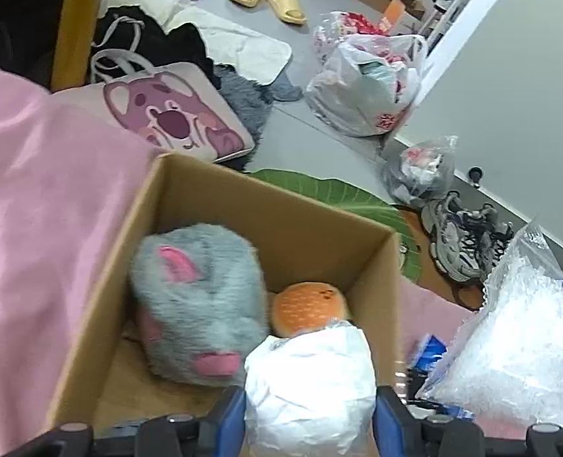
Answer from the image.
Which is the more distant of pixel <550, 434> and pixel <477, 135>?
The more distant is pixel <477, 135>.
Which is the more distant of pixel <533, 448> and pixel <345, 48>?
The more distant is pixel <345, 48>.
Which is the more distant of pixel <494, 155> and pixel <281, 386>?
The more distant is pixel <494, 155>.
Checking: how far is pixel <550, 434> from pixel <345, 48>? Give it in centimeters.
roughly 124.1 centimeters
